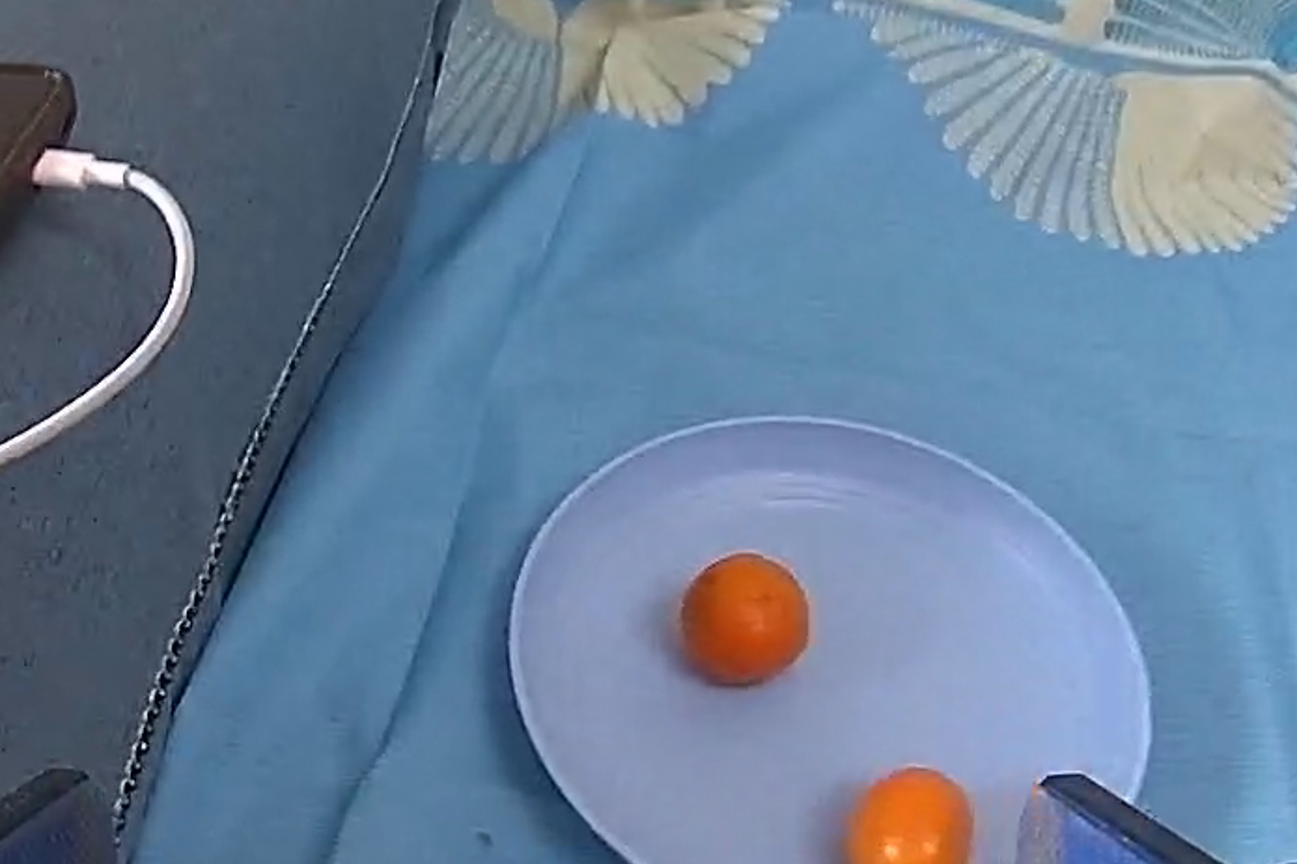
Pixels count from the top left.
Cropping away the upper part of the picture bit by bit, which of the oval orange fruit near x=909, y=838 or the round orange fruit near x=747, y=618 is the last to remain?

the oval orange fruit

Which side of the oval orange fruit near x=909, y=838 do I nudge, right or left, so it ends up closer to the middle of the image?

right

